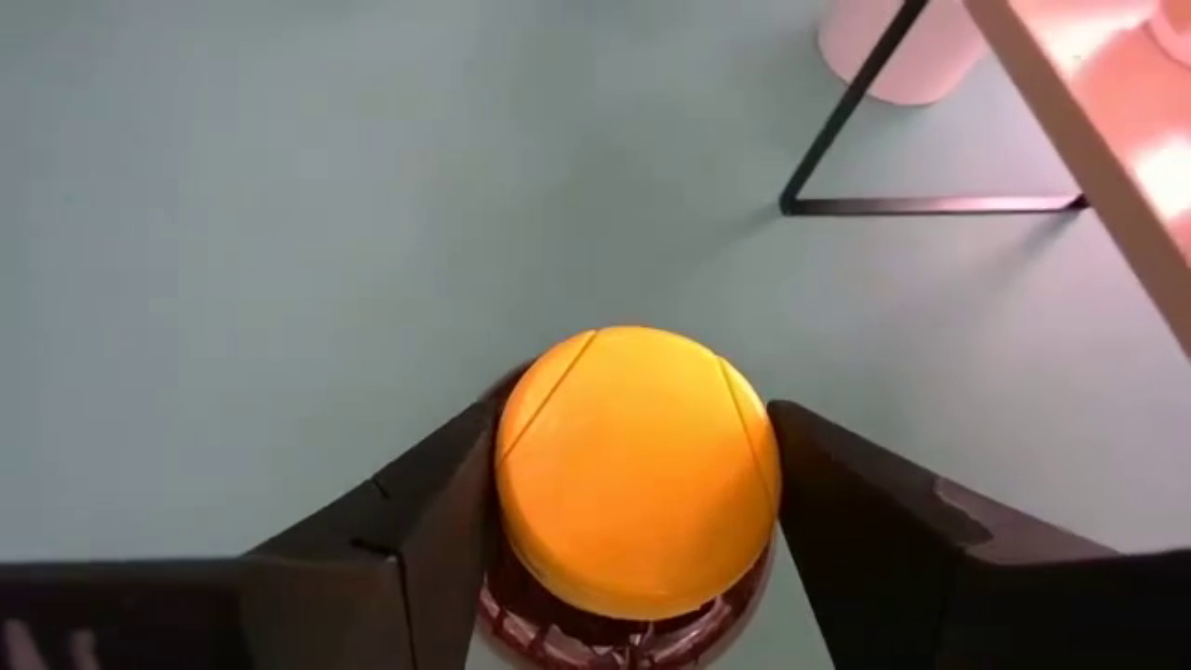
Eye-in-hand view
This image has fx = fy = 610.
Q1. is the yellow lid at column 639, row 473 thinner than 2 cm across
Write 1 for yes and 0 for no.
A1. 0

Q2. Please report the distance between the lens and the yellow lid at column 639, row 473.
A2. about 9.3 cm

